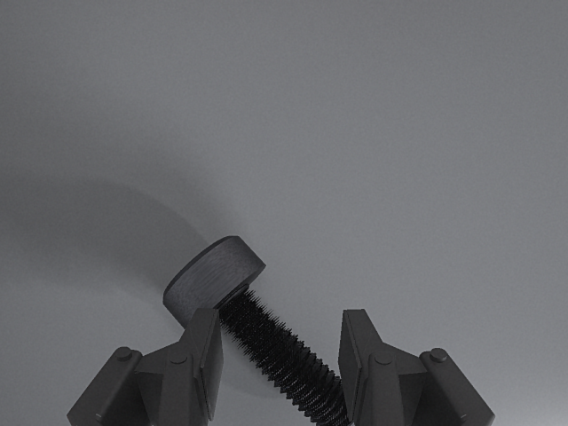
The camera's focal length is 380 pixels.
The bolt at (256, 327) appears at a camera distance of 0.126 metres.
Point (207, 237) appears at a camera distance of 0.159 metres.
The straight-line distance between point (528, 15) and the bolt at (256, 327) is 0.330 metres.
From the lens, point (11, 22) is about 0.186 metres away.
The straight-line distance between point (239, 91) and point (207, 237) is 0.076 metres.
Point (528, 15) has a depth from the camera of 0.249 metres.
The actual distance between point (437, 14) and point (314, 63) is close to 0.112 metres.
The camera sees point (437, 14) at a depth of 0.225 metres.
